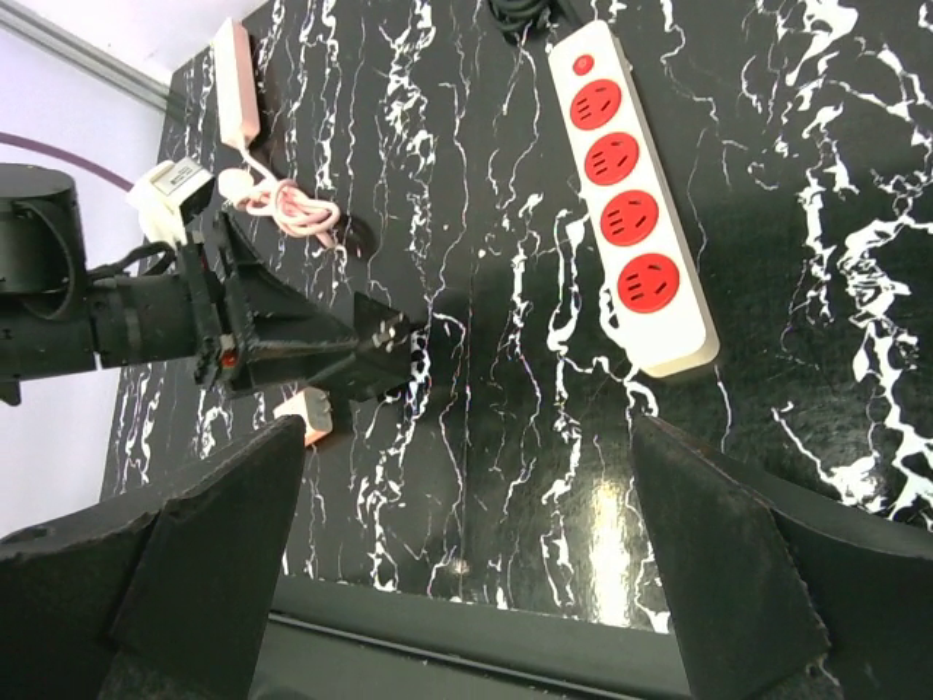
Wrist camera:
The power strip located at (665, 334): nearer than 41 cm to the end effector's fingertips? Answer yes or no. yes
